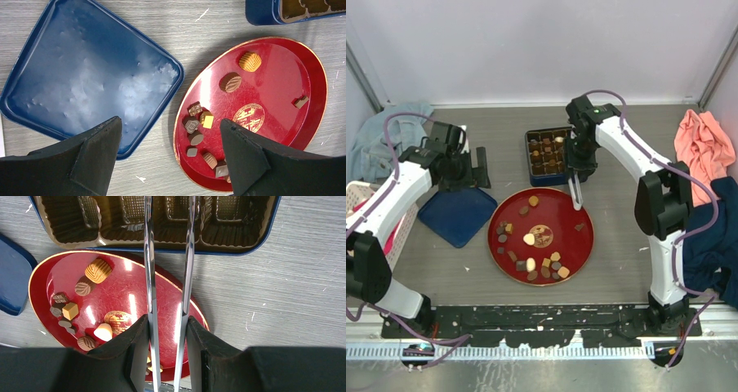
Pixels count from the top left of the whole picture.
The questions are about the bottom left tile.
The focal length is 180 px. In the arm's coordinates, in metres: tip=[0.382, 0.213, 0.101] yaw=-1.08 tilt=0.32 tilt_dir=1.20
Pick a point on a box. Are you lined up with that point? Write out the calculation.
Box: at (244, 251)
Spot straight below the gripper: (182, 270)
Offset right in the image ≈ 0.054 m
Offset up in the image ≈ 0.052 m
Image right, in the arm's axes = (cos(yaw), sin(yaw)) = (cos(-1.08), sin(-1.08)) = (0.471, -0.882)
Image up, in the arm's axes = (-sin(yaw), cos(yaw)) = (0.882, 0.471)
Move = offset right × image right + offset up × image up = 0.054 × (0.471, -0.882) + 0.052 × (0.882, 0.471) = (0.071, -0.023) m
New position = tip + move = (0.382, 0.213) + (0.071, -0.023) = (0.453, 0.190) m
Length of the move = √(0.071² + (-0.023)²) = 0.075 m
Lined up (within 0.02 m)? 0.075 ≥ 0.02, so no
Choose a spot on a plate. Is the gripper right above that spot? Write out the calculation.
Plate: at (134, 290)
Spot straight below the gripper: (182, 270)
Offset right in the image ≈ -0.068 m
Offset up in the image ≈ -0.041 m
Image right, in the arm's axes = (cos(yaw), sin(yaw)) = (cos(-1.08), sin(-1.08)) = (0.471, -0.882)
Image up, in the arm's axes = (-sin(yaw), cos(yaw)) = (0.882, 0.471)
Move = offset right × image right + offset up × image up = -0.068 × (0.471, -0.882) + (-0.041) × (0.882, 0.471) = (-0.068, 0.041) m
New position = tip + move = (0.382, 0.213) + (-0.068, 0.041) = (0.314, 0.254) m
Length of the move = √((-0.068)² + 0.041²) = 0.079 m
Lined up (within 0.02 m)? 0.079 ≥ 0.02, so no
